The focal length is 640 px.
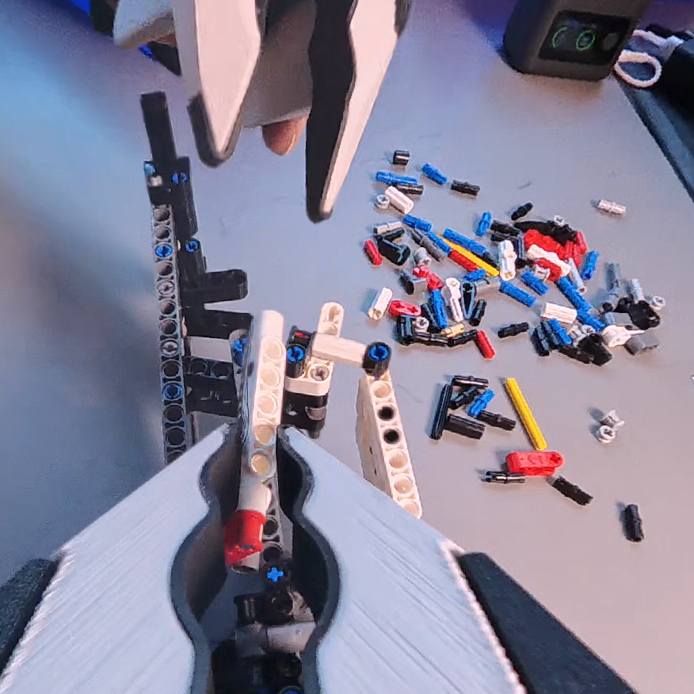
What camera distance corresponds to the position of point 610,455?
0.998 ft

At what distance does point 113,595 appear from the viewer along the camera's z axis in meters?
0.078

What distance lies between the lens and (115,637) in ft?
0.234

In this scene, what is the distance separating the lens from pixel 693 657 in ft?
0.793

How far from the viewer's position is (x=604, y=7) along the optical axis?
514 millimetres

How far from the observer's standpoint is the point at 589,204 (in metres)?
0.444

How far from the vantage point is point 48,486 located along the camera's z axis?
221 millimetres
